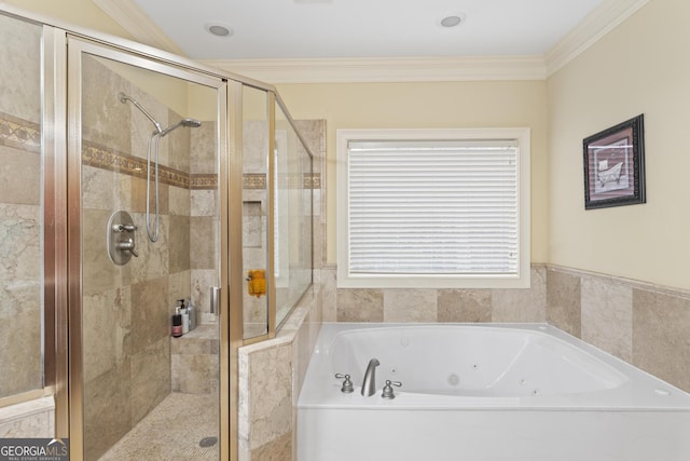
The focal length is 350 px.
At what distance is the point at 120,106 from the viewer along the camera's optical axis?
126 centimetres

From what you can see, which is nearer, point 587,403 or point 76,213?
point 76,213

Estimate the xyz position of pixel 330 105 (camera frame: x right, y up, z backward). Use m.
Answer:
(-0.11, 0.91, -2.53)

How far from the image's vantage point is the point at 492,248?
8.29ft

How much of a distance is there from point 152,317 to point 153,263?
8.6 inches

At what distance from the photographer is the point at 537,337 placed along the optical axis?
7.36 feet

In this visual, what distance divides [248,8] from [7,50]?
3.94 feet

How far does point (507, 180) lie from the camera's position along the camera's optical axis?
2516 millimetres

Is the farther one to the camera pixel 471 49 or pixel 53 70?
pixel 471 49

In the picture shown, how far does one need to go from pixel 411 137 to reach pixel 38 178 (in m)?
2.07

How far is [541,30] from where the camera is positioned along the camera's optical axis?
6.95 ft

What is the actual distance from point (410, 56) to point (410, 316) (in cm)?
185

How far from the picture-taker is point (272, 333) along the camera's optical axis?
1.49 metres

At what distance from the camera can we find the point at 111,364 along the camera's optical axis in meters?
1.26

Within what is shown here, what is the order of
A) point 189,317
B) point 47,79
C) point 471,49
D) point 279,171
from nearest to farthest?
point 47,79 < point 189,317 < point 279,171 < point 471,49

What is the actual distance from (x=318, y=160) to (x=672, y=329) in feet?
7.00

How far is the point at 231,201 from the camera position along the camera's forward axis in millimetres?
1371

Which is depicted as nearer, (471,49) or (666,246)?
(666,246)

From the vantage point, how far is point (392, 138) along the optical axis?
249 cm

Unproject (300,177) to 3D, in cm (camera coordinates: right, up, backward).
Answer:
(-28, 33, -213)

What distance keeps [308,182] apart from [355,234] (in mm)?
509

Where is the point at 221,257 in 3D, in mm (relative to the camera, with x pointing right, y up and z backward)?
(-489, -107, -1373)

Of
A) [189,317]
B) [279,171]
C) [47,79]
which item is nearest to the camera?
[47,79]
